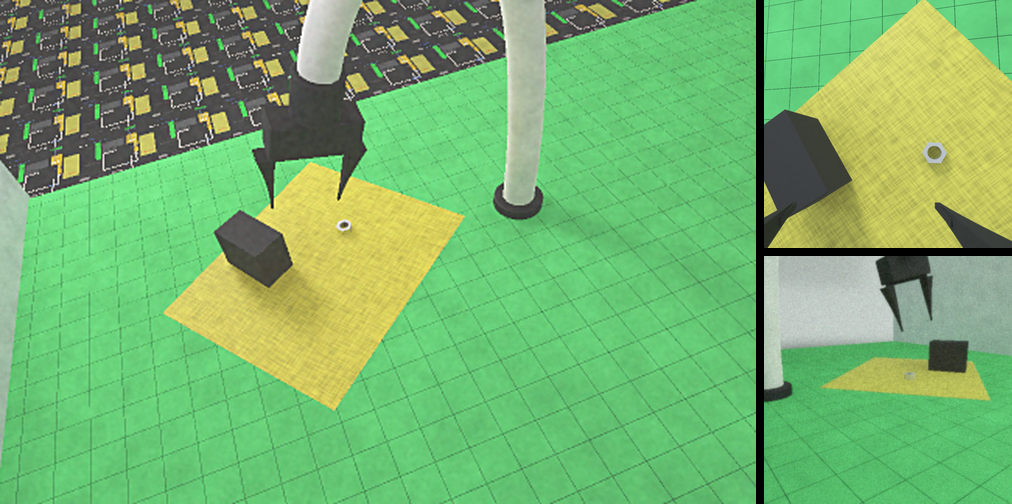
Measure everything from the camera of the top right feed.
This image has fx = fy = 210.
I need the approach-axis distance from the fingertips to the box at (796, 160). That'd be 6.9cm.
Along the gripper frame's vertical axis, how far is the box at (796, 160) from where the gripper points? That's 2.2cm up, gripper frame.
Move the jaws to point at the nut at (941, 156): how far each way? 9.4cm to the right and 2.1cm up in the gripper's own frame.
